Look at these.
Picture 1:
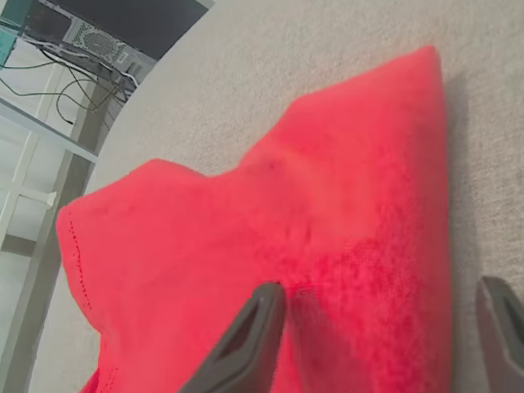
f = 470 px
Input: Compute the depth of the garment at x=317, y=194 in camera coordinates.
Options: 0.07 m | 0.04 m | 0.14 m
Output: 0.14 m
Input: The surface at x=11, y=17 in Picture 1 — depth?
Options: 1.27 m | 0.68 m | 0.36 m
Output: 1.27 m
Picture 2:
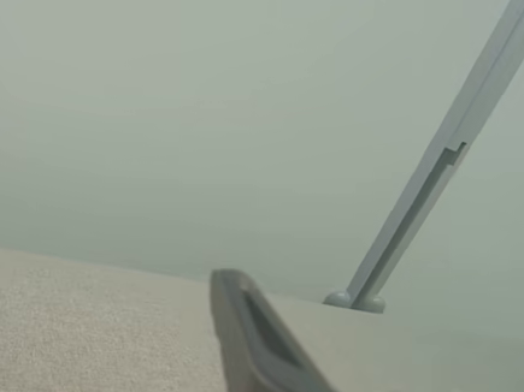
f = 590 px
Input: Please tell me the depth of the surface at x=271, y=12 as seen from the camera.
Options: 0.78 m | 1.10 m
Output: 0.78 m
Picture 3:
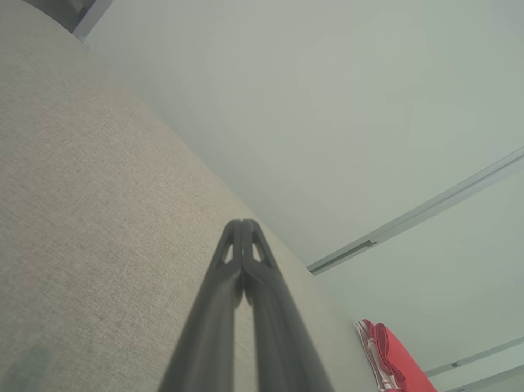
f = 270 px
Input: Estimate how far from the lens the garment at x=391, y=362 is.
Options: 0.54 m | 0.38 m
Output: 0.54 m
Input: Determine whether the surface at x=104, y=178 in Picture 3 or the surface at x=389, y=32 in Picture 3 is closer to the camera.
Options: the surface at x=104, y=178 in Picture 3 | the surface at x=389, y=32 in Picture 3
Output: the surface at x=104, y=178 in Picture 3
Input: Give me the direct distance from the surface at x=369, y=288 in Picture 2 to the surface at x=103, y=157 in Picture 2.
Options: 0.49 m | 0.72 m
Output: 0.49 m
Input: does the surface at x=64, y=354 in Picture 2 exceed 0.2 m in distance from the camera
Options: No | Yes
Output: Yes
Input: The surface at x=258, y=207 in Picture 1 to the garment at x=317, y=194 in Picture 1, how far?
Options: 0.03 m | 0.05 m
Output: 0.03 m
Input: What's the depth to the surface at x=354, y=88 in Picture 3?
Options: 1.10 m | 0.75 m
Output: 0.75 m
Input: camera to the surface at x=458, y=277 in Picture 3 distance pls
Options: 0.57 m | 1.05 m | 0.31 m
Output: 1.05 m
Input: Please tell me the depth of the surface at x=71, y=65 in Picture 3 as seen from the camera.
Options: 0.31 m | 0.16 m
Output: 0.31 m
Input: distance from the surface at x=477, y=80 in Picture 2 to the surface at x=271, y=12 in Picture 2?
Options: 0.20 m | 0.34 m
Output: 0.34 m
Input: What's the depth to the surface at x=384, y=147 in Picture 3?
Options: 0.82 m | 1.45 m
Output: 0.82 m
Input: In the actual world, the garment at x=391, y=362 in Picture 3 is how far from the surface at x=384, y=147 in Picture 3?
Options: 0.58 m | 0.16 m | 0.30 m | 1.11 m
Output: 0.58 m
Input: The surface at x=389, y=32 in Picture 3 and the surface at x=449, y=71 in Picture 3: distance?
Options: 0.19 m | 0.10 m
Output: 0.19 m
